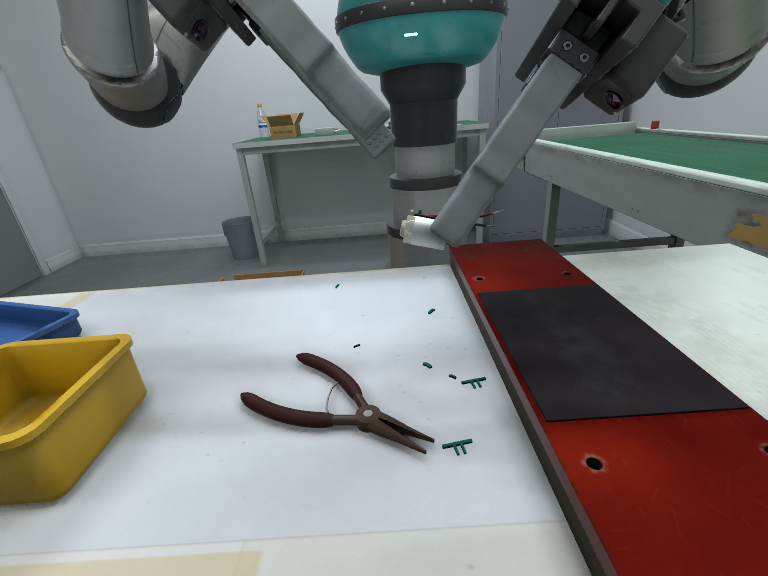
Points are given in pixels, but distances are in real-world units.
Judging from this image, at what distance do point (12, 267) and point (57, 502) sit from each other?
3.376 metres

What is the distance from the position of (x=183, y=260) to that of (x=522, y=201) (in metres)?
2.489

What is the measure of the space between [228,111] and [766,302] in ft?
10.198

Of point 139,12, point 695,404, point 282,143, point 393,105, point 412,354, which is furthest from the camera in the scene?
point 282,143

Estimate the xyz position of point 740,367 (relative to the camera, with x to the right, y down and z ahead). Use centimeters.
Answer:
(22.4, 5.0, 24.4)

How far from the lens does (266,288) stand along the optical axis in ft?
1.358

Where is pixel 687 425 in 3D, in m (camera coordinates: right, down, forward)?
(0.138, 0.063, 0.177)

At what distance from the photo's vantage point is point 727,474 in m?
0.153

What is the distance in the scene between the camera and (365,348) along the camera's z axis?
0.296m

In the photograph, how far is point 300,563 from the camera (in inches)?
6.20

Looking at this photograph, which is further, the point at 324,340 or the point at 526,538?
the point at 324,340

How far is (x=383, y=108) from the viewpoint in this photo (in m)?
0.179

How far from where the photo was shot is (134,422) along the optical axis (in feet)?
0.789

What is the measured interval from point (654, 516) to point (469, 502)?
0.070 m

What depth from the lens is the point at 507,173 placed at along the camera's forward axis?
190 mm

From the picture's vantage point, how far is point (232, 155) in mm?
2896

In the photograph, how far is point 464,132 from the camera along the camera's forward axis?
7.565ft

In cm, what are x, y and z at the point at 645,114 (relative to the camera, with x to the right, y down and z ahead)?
(154.3, -102.3, 229.3)

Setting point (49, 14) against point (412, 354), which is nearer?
point (412, 354)

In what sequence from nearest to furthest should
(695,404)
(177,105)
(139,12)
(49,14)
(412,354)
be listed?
(695,404) → (412,354) → (139,12) → (177,105) → (49,14)

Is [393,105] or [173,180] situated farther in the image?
[173,180]

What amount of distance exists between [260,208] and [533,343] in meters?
3.089

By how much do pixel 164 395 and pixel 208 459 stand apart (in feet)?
0.255
